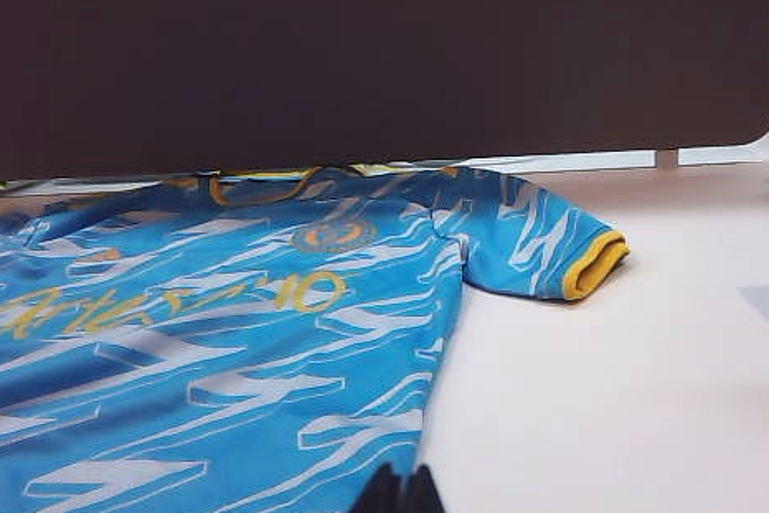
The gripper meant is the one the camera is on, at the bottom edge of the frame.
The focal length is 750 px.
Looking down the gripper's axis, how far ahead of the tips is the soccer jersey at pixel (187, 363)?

29.1cm.

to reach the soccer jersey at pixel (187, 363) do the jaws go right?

No.

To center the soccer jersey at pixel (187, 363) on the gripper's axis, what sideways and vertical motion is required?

18.5cm left, then 25.7cm down.

